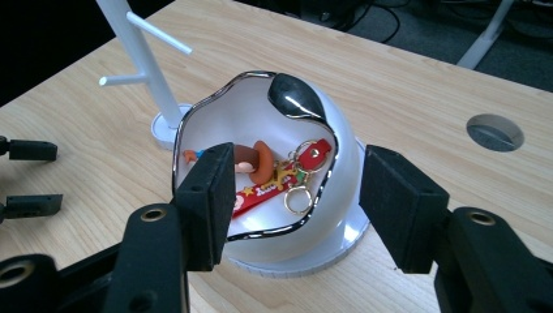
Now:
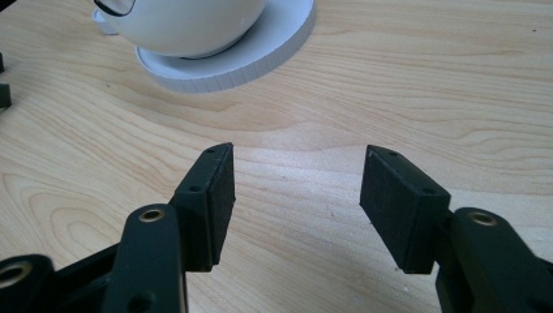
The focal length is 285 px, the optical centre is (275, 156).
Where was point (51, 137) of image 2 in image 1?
hidden
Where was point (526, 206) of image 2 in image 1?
out of view
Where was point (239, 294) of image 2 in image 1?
out of view
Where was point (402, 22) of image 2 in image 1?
hidden
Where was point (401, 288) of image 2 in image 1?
out of view
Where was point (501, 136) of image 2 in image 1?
out of view
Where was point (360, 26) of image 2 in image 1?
hidden
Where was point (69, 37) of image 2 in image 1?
[123, 135]
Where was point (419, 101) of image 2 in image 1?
out of view
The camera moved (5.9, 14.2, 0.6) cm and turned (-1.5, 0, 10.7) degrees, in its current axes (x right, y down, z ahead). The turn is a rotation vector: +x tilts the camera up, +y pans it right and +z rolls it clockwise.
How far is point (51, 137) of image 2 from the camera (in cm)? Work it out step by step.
In image 1: hidden, so can't triangulate
Estimated depth ≈ 23.9 cm
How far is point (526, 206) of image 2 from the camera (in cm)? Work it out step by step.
In image 1: out of view, so can't triangulate
Estimated depth ≈ 13.3 cm
